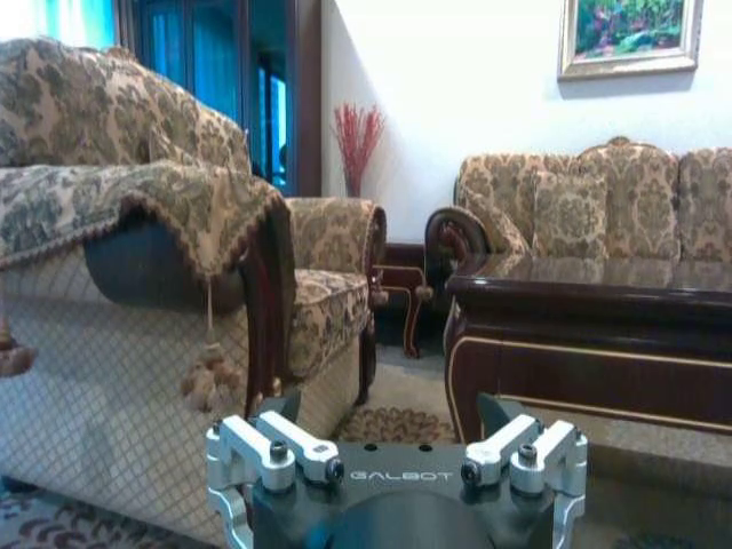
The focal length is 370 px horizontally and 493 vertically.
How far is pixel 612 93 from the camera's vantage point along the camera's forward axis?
8.025 feet

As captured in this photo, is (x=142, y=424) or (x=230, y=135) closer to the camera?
(x=142, y=424)

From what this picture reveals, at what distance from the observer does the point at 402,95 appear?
283.9 centimetres

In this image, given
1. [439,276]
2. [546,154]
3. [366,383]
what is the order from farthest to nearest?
[546,154] > [439,276] > [366,383]

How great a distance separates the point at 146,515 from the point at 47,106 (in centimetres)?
78.8

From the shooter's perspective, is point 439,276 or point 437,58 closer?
point 439,276

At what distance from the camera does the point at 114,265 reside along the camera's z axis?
2.257ft

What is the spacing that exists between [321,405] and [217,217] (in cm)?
64.7

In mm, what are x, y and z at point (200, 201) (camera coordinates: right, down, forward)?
(-297, -97, 641)

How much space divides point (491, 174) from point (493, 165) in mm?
50

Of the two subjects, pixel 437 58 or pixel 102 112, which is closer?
pixel 102 112

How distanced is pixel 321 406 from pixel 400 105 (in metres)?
2.150

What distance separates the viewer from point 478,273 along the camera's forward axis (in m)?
0.852

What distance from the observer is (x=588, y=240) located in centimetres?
207.7

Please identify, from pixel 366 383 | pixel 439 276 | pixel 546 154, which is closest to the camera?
pixel 366 383

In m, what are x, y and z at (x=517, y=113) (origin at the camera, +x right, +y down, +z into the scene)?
(1.029, -0.859, 2.612)

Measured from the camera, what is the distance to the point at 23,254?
0.713m

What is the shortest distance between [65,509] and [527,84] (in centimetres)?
289.3

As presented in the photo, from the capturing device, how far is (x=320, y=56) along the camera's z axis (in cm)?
297.8

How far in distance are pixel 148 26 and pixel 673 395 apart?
3791mm

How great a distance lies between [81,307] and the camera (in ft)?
3.003

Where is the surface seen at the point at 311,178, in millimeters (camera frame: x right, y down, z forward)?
(-474, -576, 2930)

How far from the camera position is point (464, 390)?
83.1cm
